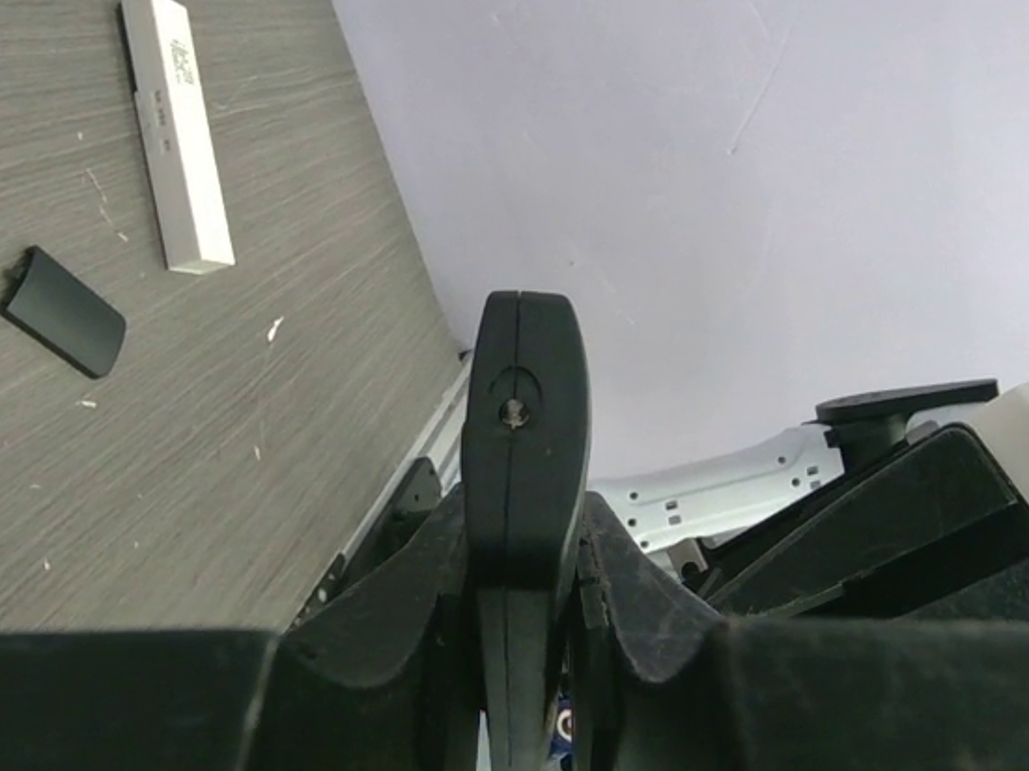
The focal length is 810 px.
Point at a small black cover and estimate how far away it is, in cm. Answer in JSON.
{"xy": [55, 308], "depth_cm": 35.8}
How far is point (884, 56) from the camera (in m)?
0.691
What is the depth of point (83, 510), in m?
0.357
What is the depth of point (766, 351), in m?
0.818
